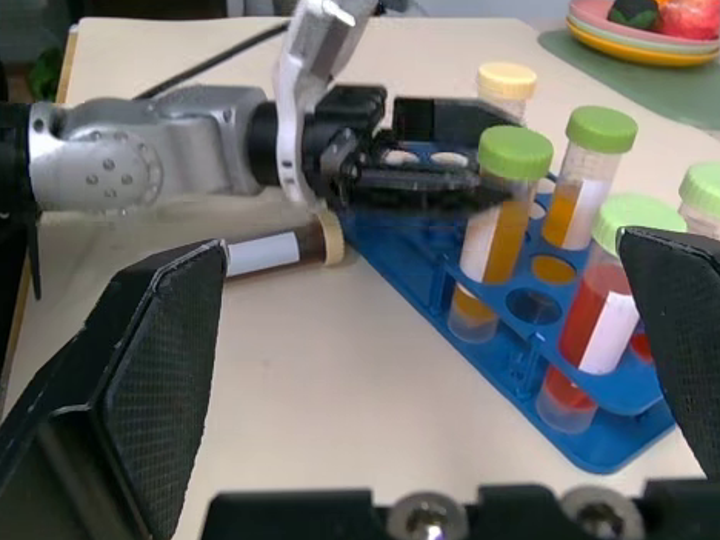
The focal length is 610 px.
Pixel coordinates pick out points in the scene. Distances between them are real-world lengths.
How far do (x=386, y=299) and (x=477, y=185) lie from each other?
11.2 centimetres

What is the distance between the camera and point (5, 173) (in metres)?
0.284

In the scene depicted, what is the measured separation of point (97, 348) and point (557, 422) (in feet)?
0.811

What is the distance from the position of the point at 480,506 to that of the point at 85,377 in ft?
0.138

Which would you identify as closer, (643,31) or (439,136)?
(439,136)

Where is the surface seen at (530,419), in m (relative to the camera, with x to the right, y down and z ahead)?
(0.081, 0.071, 0.289)

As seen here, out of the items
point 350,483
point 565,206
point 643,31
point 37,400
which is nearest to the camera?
point 37,400

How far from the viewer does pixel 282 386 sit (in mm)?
301

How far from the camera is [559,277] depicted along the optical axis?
30.9 centimetres

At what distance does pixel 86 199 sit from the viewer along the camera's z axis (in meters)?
0.295

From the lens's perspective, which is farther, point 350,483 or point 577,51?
point 577,51

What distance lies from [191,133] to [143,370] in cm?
24.4

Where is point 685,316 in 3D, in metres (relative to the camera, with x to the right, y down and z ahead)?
(0.045, 0.006, 0.083)

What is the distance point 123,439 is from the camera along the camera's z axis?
0.216 ft

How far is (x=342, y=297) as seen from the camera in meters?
0.354

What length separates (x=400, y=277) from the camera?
13.78 inches

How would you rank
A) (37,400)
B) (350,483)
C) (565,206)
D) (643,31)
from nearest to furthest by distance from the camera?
1. (37,400)
2. (350,483)
3. (565,206)
4. (643,31)

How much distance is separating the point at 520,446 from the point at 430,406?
4.6cm

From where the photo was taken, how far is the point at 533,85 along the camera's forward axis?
33.8cm

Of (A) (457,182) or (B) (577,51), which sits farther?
(B) (577,51)

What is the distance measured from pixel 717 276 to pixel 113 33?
0.750 metres

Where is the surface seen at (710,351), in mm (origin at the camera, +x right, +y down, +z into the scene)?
(45, 11, 77)

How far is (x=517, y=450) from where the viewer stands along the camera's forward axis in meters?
0.281
